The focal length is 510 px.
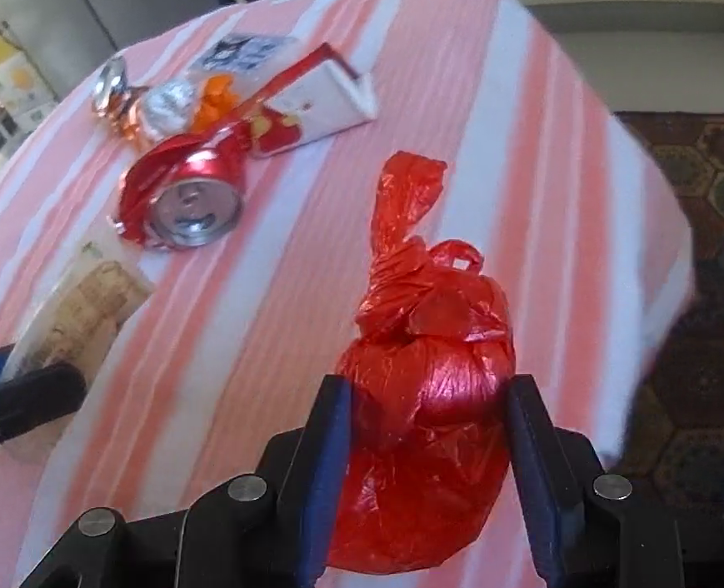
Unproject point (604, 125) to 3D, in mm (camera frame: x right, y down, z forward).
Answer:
(117, -82, 222)

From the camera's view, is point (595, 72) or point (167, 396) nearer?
point (167, 396)

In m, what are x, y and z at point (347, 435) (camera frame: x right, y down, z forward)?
(-0.004, 0.031, 0.110)

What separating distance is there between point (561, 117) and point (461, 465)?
0.189 m

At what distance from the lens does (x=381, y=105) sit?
0.279 metres

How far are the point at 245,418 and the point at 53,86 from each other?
1517mm

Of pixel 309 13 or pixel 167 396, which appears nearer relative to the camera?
pixel 167 396

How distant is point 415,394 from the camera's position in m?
0.110

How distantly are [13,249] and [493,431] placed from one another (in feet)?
1.312

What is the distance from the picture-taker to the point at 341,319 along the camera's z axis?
216 millimetres

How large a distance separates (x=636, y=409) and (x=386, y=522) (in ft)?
1.750

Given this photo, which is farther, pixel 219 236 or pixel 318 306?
pixel 219 236

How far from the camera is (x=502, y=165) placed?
0.747 feet

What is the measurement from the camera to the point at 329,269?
23.1 centimetres

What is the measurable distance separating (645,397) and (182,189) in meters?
0.544

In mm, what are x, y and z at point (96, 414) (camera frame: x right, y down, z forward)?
(-141, 65, 241)

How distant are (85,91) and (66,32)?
905 mm

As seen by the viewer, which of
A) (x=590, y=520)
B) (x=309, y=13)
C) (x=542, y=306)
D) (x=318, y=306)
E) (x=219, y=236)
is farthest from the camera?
(x=309, y=13)

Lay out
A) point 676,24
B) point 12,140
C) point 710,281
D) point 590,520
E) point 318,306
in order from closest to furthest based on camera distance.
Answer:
point 590,520, point 318,306, point 710,281, point 676,24, point 12,140

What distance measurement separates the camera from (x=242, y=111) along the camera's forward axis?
27.0 centimetres

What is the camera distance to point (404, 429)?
0.110m

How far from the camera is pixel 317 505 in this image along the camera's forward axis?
8.4cm

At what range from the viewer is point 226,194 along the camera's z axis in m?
0.253
